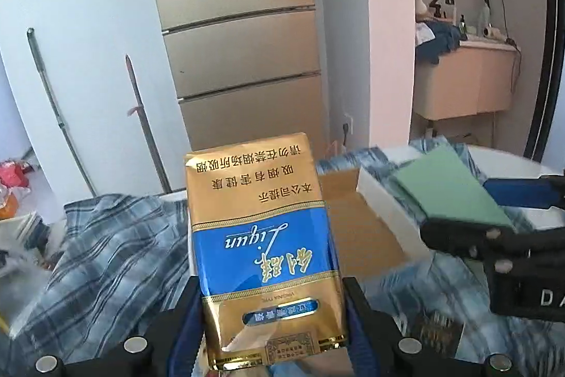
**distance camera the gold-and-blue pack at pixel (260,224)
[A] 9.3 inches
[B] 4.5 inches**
B

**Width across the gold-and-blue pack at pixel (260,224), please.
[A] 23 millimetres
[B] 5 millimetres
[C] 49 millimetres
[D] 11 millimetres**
C

